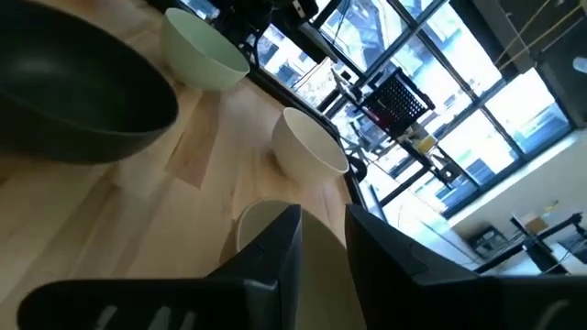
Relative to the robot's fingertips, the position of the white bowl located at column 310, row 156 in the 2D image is higher.
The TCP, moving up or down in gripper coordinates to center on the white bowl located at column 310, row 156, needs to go 9.0 cm down.
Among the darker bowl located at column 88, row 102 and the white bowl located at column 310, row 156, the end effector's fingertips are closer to the darker bowl.
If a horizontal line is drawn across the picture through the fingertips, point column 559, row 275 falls below it.
